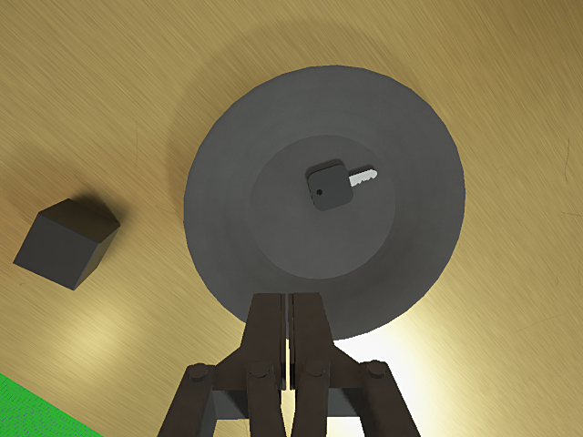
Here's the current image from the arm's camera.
The estimated distance from pixel [411, 350] to the key at [334, 186] is fifteen centimetres.
Comparing the plate at [277, 215] and the block at [66, 243], the more distant object is the plate.
When pixel [411, 350] and the key at [334, 186] are compared by camera distance, the farther is pixel [411, 350].
